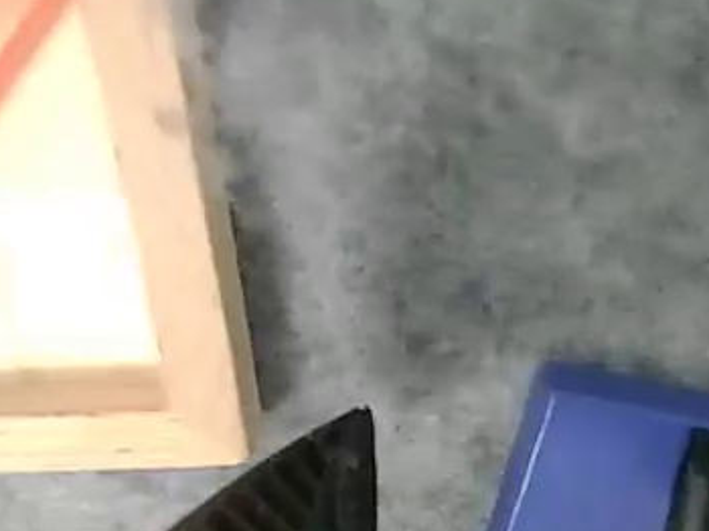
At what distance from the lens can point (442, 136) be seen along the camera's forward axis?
106mm

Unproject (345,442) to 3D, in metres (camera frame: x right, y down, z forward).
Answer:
(-0.001, 0.022, 0.113)

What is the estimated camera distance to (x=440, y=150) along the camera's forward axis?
10.7 cm

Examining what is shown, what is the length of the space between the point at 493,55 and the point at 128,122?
0.040m

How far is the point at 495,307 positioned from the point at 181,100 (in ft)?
0.150

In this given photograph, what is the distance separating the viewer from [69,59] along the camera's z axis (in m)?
0.104

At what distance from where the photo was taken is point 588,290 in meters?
0.113

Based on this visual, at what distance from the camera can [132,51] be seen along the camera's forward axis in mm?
96

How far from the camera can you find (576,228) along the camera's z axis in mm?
110

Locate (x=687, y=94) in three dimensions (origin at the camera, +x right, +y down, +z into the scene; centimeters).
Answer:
(3.8, -1.9, 10.1)

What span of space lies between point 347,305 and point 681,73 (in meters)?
0.049

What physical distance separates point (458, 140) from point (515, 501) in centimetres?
5.1

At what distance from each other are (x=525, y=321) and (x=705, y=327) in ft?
0.076

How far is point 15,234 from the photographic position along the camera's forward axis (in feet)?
0.381

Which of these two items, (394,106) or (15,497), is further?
(15,497)

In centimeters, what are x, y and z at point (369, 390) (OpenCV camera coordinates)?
(0.2, 1.7, 12.4)

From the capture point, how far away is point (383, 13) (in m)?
0.101

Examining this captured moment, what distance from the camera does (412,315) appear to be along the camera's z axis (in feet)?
0.386

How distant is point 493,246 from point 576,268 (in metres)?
0.011

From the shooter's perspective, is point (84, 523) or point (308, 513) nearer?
point (308, 513)

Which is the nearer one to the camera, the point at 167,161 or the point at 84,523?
the point at 167,161
